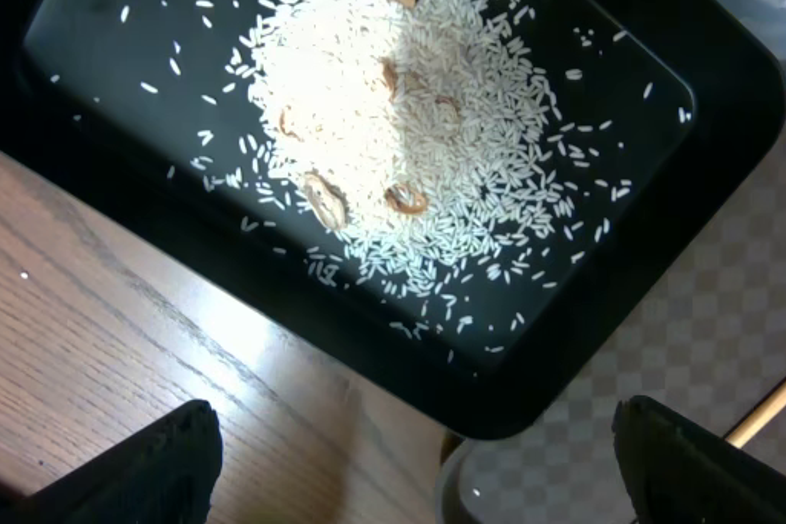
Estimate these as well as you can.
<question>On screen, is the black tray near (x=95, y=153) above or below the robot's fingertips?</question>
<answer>The black tray near (x=95, y=153) appears above the robot's fingertips in the photo.</answer>
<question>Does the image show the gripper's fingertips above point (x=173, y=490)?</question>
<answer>Yes.</answer>
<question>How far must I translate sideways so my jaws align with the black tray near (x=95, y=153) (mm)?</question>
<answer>That's 133 mm to the left.</answer>
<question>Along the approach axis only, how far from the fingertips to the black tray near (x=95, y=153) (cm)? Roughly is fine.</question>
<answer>13 cm more.</answer>
